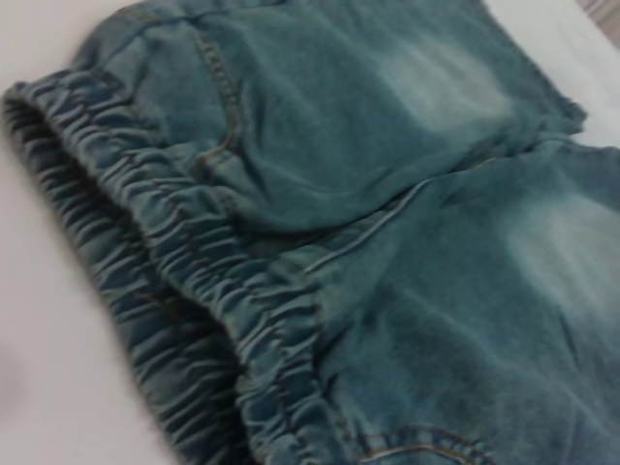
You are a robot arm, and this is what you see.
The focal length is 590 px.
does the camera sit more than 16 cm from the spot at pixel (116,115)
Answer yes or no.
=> Yes.
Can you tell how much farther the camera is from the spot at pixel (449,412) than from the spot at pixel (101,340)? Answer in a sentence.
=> From the viewpoint, the spot at pixel (449,412) is farther than the spot at pixel (101,340) by approximately 6.4 cm.
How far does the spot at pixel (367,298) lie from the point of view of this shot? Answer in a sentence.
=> The distance from the camera to the spot at pixel (367,298) is 29.1 cm.
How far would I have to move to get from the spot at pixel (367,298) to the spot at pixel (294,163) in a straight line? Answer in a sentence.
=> A straight line from the spot at pixel (367,298) to the spot at pixel (294,163) would be 8.7 cm long.
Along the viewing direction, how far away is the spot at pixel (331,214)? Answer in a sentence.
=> Relative to the camera, the spot at pixel (331,214) sits at a depth of 30.0 cm.
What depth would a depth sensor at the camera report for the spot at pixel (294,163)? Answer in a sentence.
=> The photo places the spot at pixel (294,163) at a depth of 32.5 cm.
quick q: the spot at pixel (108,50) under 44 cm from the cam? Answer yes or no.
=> Yes.
